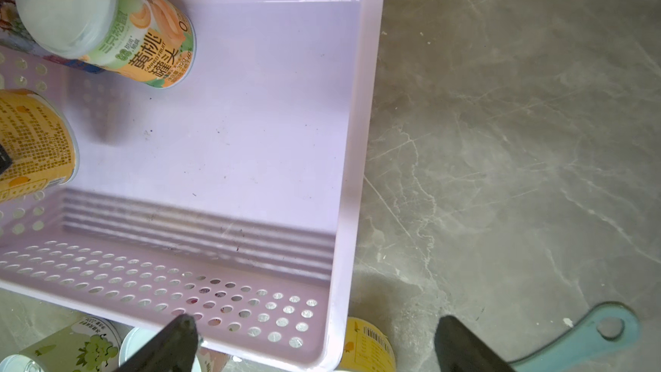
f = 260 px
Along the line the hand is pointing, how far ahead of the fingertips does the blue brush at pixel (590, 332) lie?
Close to 64 mm.
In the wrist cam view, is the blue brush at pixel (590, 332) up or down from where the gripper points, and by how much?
Go 93 mm down.
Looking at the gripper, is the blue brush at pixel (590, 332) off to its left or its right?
Looks like right.
